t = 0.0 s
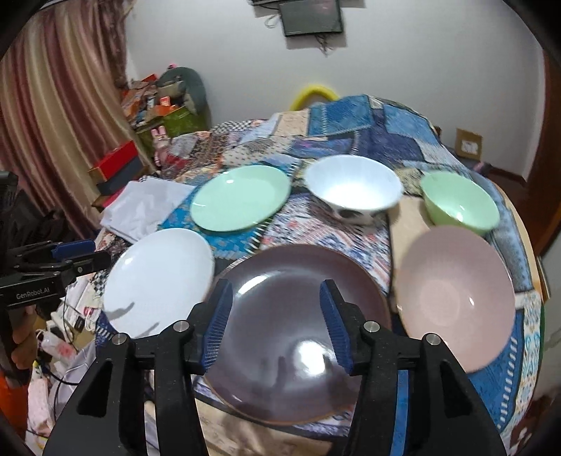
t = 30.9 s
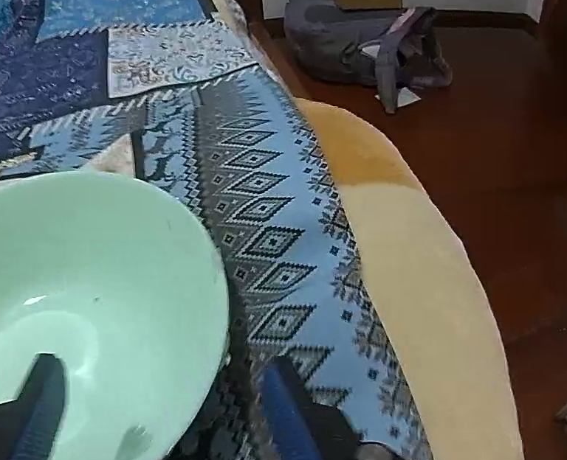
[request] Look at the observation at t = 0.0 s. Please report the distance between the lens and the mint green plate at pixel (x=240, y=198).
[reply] 385 millimeters.
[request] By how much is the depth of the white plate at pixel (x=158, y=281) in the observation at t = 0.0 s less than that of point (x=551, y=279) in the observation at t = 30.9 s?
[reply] 650 millimeters.
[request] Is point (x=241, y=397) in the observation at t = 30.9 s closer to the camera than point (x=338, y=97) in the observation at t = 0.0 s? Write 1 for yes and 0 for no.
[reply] 1
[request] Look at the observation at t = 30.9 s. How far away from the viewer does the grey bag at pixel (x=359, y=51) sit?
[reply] 1200 millimeters.
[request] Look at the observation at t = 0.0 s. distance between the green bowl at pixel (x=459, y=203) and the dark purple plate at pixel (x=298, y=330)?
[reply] 327 millimeters.
